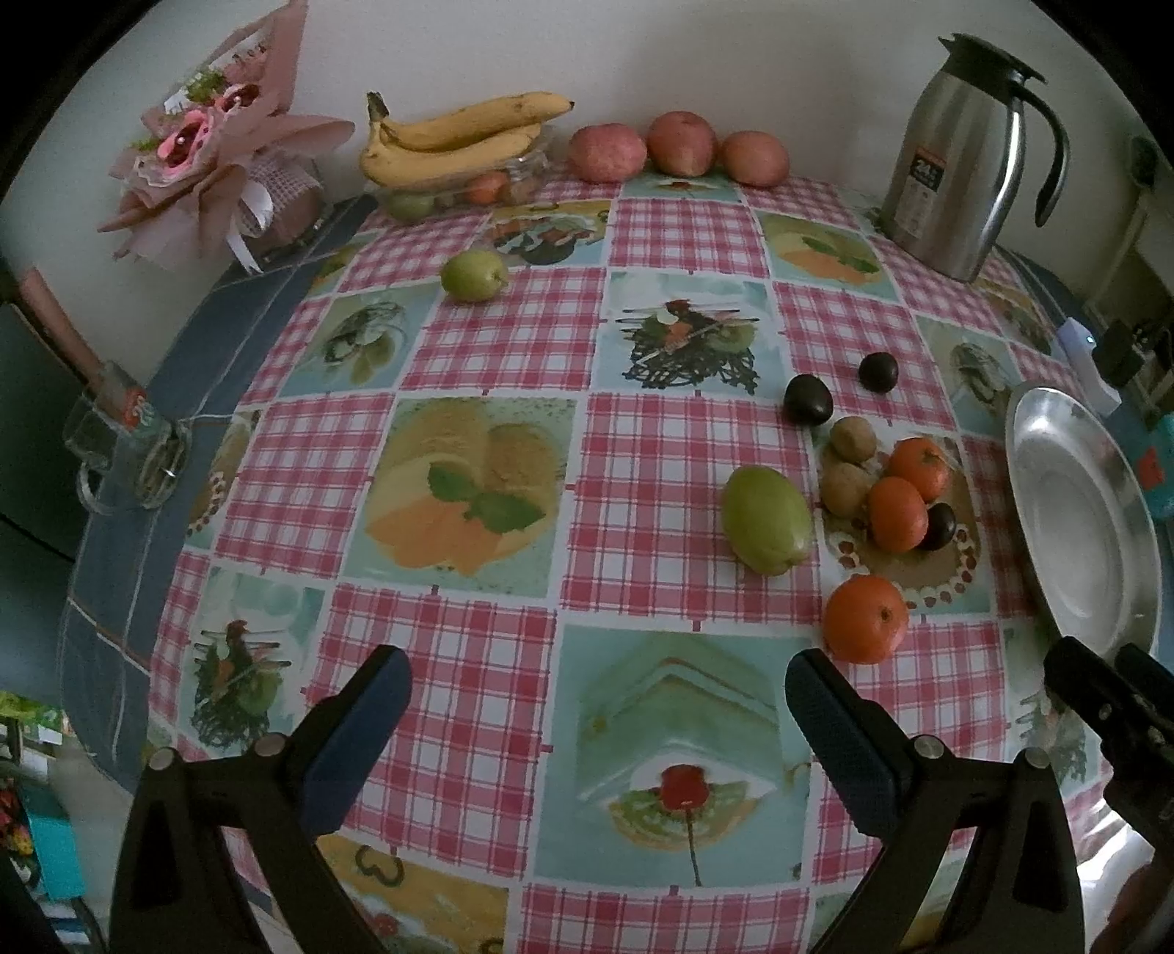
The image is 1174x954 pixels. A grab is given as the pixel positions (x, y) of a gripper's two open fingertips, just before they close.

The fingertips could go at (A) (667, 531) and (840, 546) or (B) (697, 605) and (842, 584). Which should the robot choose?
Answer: A

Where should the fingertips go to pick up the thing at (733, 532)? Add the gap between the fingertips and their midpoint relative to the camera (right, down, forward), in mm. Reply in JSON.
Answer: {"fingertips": [[698, 487], [817, 571]], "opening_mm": 70, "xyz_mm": [76, 5, 200]}

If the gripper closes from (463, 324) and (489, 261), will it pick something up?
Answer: Yes

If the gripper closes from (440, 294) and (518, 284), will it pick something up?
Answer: Yes

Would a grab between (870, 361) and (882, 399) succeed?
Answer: Yes

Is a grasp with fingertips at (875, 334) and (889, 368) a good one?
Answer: No

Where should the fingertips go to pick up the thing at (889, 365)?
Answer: [[832, 365], [914, 393]]

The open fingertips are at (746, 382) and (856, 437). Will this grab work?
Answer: No

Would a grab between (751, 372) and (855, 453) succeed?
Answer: No

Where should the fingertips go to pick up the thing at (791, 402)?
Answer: [[786, 456], [814, 369]]

